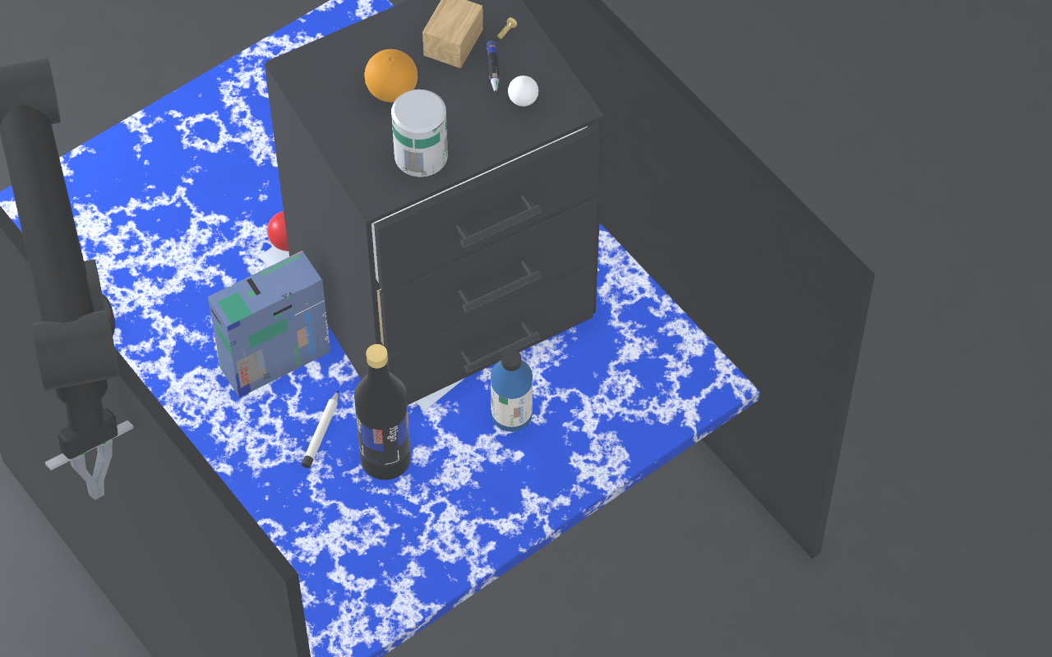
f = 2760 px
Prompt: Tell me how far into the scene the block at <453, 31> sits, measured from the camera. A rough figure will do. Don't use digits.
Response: Three hundred eighty-seven centimetres.

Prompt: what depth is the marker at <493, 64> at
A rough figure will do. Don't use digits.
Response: Three hundred eighty-nine centimetres.

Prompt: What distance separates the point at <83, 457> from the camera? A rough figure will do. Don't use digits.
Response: Three hundred eighty-two centimetres.

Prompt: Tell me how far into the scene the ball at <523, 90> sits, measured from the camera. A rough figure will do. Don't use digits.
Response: Three hundred eighty-four centimetres.

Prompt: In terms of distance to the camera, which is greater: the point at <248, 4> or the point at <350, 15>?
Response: The point at <248, 4>.

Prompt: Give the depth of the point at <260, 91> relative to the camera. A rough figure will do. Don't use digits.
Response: Four hundred fifty-three centimetres.

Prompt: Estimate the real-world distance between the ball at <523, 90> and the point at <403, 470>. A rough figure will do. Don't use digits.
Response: Sixty-five centimetres.

